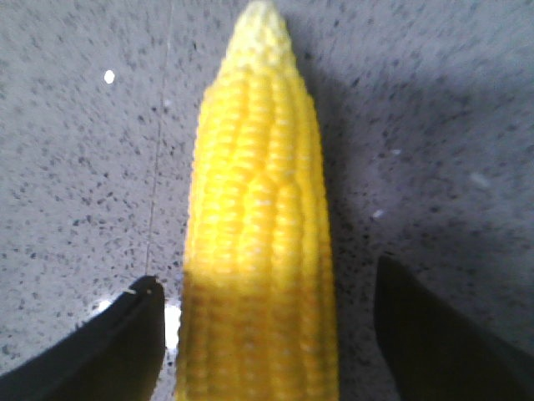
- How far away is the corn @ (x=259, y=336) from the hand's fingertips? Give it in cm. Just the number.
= 1.1
